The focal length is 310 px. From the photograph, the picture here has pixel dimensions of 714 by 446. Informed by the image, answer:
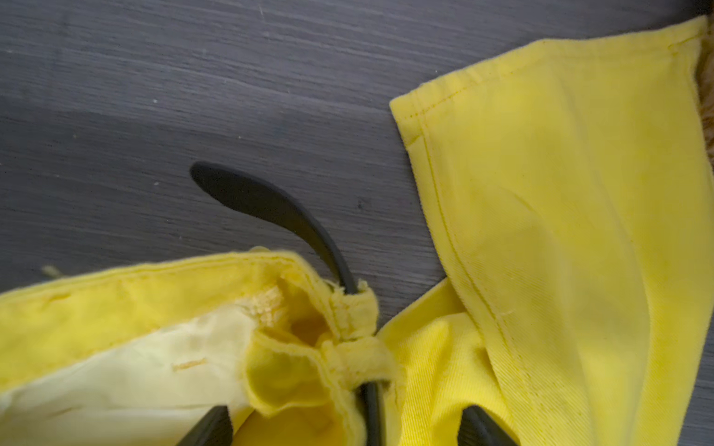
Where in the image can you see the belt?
(372, 444)

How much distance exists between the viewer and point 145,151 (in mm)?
188

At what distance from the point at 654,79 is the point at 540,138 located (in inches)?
3.35

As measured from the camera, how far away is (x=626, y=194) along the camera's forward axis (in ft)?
0.620

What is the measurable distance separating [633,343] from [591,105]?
13.2 cm

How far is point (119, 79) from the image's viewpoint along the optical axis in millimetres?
193

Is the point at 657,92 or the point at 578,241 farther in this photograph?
the point at 657,92

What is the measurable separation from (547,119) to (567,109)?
0.015 meters

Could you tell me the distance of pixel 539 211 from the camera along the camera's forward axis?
0.593 feet

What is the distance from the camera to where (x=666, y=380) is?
17.9 centimetres

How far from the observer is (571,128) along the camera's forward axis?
0.622ft

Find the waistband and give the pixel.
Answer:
[308, 347]

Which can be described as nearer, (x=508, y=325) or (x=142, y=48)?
(x=508, y=325)

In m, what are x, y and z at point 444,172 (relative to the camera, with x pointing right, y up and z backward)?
(0.052, 0.027, -0.188)

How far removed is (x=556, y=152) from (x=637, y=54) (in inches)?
3.34

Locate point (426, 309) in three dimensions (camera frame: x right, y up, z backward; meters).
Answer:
(0.041, -0.048, -0.180)

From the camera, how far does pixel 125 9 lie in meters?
0.198

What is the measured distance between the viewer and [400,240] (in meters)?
0.189
